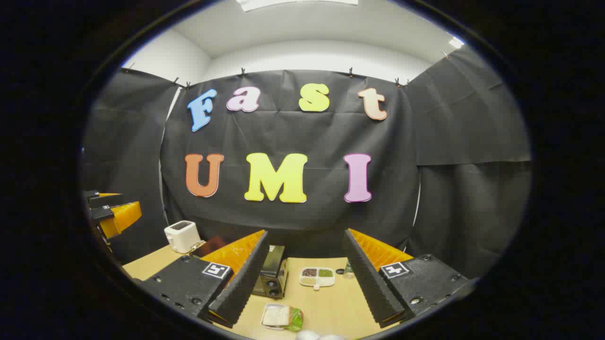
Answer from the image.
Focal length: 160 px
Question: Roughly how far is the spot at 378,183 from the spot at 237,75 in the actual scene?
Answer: About 50.0 inches.

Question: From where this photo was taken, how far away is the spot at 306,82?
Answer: About 32.4 inches.

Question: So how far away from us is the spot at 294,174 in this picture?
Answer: 30.8 inches or so.

